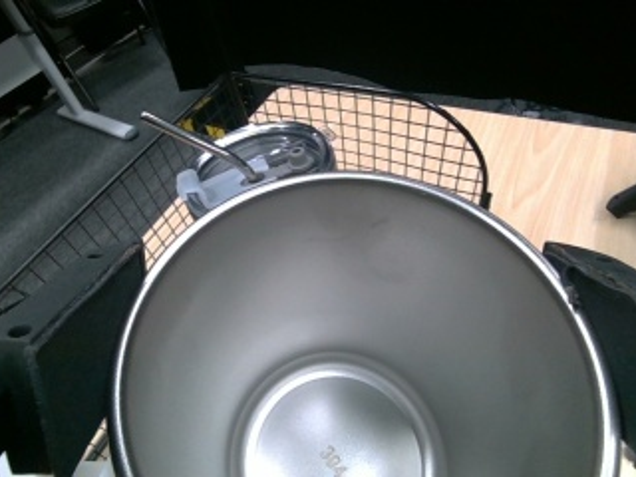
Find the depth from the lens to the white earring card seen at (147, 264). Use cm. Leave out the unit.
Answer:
not visible
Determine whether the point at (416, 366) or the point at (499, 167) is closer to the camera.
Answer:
point at (416, 366)
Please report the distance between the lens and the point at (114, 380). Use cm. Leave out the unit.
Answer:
7.4
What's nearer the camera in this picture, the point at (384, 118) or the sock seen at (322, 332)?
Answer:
sock not visible
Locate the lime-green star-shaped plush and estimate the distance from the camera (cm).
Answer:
lime-green star-shaped plush not found
